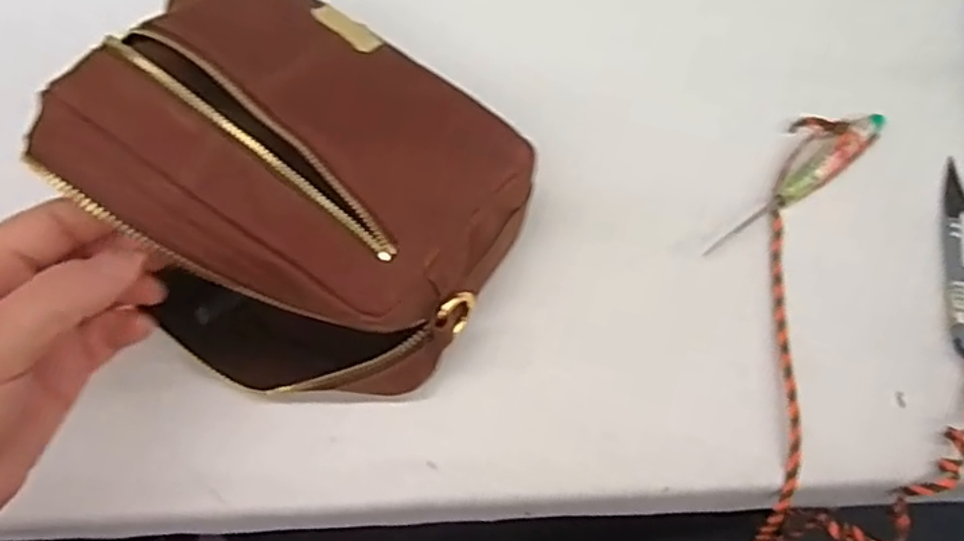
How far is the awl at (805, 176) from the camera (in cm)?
36.4
